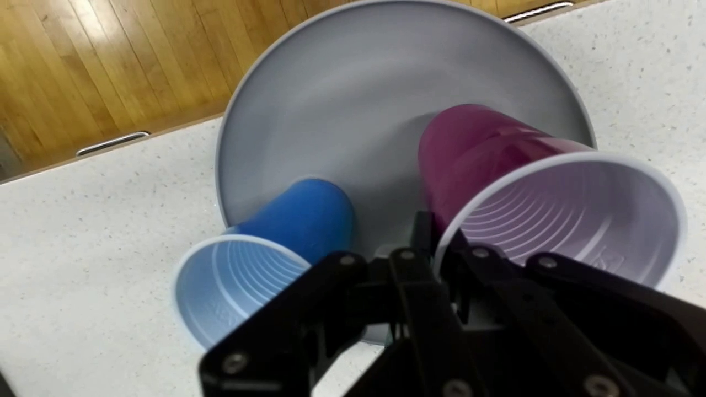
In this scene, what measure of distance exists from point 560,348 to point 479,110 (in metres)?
0.174

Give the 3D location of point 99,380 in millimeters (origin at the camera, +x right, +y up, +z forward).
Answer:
(-279, -203, 437)

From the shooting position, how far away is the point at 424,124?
0.900 ft

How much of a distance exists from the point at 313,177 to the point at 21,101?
1.452 m

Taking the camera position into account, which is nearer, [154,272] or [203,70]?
[154,272]

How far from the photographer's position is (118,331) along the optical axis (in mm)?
402

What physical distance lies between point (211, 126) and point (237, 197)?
0.183 ft

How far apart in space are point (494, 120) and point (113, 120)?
53.78 inches

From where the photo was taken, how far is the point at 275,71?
0.866 feet

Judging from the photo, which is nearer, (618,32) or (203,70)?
(618,32)

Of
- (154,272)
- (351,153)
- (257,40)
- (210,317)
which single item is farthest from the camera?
(257,40)

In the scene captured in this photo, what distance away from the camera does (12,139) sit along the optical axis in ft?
4.398

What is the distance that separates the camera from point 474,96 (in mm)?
262

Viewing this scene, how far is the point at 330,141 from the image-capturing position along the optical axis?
288mm

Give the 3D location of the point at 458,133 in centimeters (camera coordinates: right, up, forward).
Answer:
(5.1, 3.0, 20.1)

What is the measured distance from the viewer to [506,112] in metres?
0.264

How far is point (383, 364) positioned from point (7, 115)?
5.568 ft

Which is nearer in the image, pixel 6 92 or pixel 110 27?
pixel 110 27

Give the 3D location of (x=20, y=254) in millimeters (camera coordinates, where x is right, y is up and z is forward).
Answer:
(-315, -57, 377)

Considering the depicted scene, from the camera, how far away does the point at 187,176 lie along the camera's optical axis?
319 mm

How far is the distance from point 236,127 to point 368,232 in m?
0.125

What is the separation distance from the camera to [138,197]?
0.333 meters

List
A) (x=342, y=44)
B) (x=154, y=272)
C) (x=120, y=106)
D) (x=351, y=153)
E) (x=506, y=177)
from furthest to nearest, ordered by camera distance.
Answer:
(x=120, y=106) > (x=154, y=272) > (x=351, y=153) > (x=342, y=44) > (x=506, y=177)
